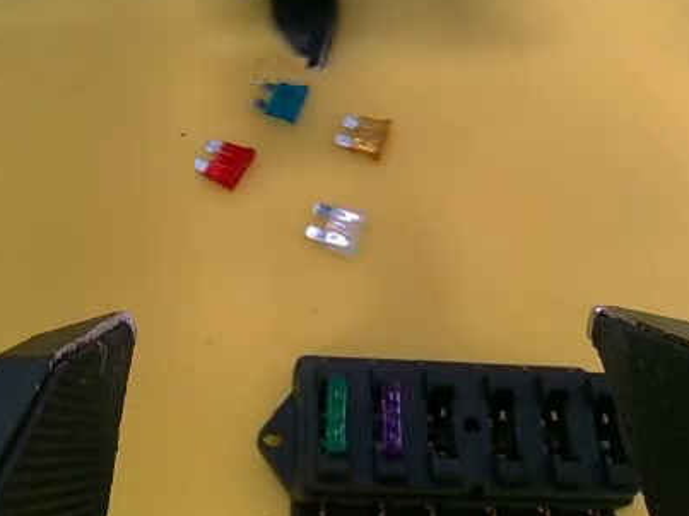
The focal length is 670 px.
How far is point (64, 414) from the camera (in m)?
0.074
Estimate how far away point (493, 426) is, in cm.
18.5
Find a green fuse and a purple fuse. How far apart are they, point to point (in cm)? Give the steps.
Green fuse: pixel (335, 416), depth: about 18.2 cm
Purple fuse: pixel (390, 416), depth: about 18.3 cm
Difference across the image: about 1.5 cm
Depth difference = 18.3 - 18.2 = 0.1 cm
Total distance = sqrt(difference across the image^2 + depth difference^2) = sqrt(1.5^2 + 0.1^2) = 1.5 cm
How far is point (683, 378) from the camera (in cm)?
8.0
